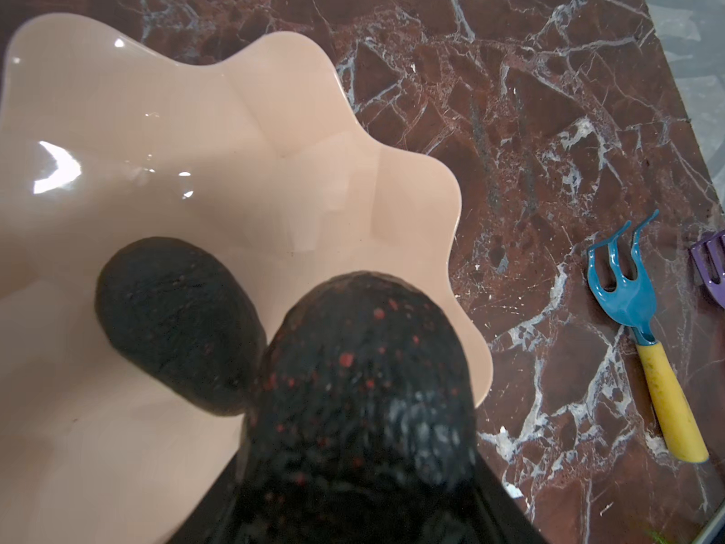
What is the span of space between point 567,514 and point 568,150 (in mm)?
296

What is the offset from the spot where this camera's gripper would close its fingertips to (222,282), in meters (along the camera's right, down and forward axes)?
(-0.061, -0.046, 0.042)

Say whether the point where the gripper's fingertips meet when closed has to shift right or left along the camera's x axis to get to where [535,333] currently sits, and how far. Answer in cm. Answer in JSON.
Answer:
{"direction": "right", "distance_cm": 14.7}

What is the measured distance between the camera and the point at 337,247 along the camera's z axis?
0.19 m

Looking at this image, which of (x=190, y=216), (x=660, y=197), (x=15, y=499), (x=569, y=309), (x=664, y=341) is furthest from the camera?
(x=660, y=197)

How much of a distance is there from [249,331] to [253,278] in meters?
0.05

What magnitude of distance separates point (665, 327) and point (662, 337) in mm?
11

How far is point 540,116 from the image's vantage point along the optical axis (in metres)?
0.29

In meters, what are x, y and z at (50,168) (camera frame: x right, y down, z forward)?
(-0.135, -0.042, 0.129)

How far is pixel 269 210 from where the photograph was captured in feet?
0.60

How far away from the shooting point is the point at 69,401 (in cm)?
13.7

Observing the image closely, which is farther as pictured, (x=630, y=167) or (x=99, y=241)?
(x=630, y=167)

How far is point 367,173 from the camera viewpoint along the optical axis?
0.17m

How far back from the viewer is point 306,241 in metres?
0.19

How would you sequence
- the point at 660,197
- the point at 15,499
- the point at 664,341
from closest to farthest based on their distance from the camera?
the point at 15,499
the point at 664,341
the point at 660,197

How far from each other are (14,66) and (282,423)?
160 millimetres

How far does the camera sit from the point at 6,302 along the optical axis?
0.12m

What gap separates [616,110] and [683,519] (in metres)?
0.38

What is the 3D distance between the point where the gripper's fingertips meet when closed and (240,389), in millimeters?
73

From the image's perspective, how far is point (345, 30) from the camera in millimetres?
230

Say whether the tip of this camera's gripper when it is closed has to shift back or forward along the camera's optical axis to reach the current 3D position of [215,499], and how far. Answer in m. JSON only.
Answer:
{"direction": "back", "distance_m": 0.028}

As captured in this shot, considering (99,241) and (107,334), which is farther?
(99,241)

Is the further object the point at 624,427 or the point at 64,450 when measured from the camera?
the point at 624,427

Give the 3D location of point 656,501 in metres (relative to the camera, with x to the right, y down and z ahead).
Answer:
(0.267, 0.194, 0.282)

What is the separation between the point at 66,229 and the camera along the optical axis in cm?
13.9

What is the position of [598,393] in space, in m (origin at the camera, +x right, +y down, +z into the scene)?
(0.207, 0.100, 0.273)

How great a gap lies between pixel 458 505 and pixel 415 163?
14.1 centimetres
